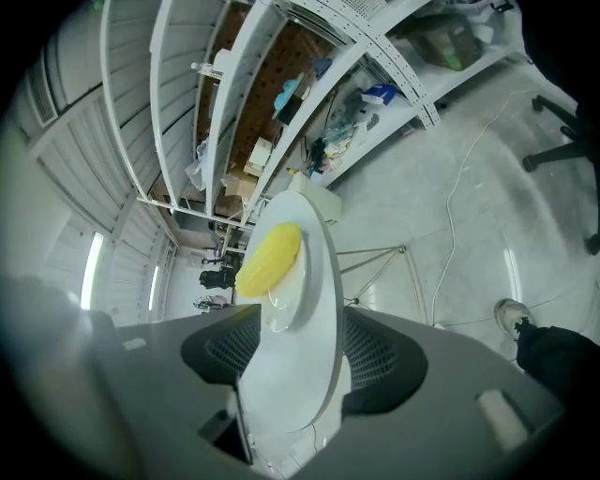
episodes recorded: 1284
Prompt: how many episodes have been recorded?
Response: 1284 episodes

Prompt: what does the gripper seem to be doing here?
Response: it seems to be reaching for the yellow corn-like item or its plate, to pick it up or having just put it down.

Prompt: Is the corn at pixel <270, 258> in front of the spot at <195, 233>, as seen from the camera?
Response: Yes

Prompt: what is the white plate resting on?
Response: the plate is on a round white tabletop.

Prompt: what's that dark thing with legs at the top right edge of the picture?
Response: it looks like the wheeled base of an office chair.

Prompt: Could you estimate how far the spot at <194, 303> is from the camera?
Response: 218 cm

